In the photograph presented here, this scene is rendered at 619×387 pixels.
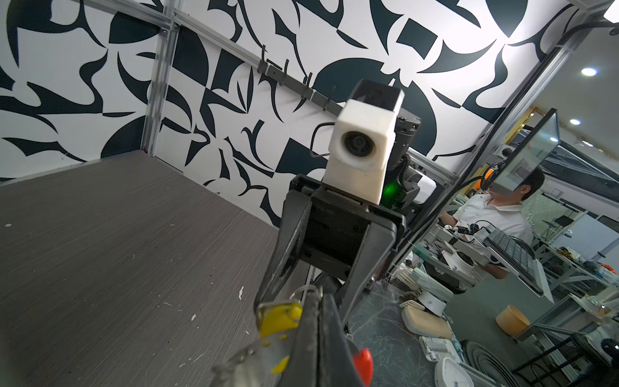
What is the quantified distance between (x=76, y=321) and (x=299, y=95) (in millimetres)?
681

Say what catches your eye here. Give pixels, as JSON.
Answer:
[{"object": "yellow tag", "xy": [280, 318]}]

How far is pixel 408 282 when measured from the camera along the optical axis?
2.712 ft

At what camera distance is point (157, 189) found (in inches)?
26.43

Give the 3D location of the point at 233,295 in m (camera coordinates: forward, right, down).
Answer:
(0.519, -0.201, 0.248)

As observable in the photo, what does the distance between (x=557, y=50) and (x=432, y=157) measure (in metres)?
0.38

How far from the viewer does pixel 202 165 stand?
0.84m

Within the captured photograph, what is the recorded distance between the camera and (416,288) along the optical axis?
809mm

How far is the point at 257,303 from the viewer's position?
0.12 meters

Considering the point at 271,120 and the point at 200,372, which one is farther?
the point at 271,120

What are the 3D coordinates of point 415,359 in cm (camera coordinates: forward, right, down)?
(61.4, 27.7, 46.3)

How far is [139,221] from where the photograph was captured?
0.56 meters

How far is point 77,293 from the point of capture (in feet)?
1.27

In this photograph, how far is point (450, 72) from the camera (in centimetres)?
62.4

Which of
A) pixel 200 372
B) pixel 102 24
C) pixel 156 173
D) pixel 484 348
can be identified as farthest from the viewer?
pixel 484 348

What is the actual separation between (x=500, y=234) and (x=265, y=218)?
0.82 m

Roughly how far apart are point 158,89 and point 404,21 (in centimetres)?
81.6

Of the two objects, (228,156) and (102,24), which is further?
(228,156)
